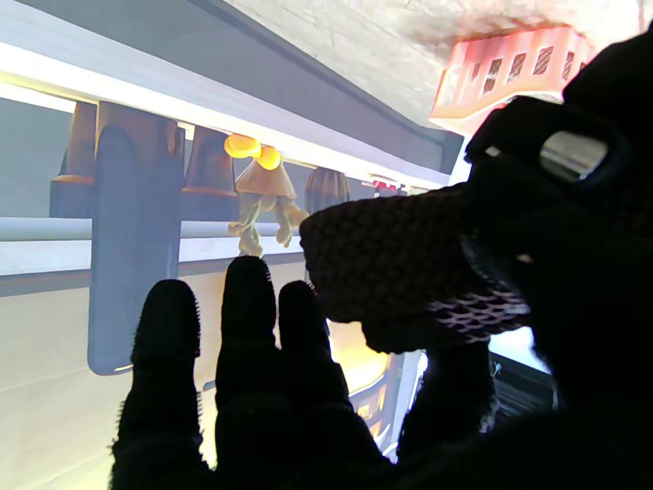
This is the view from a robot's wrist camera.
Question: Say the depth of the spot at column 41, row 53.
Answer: It's 27.8 cm away.

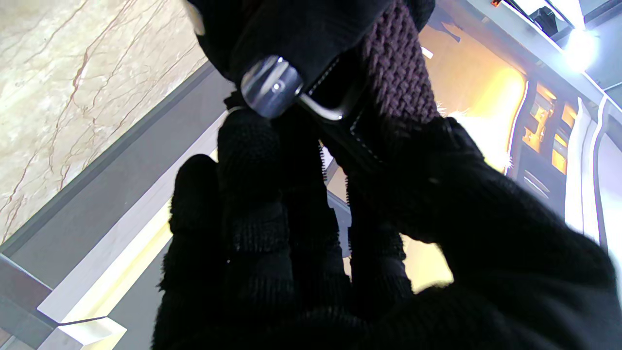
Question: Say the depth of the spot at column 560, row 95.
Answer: It's 80.7 cm away.

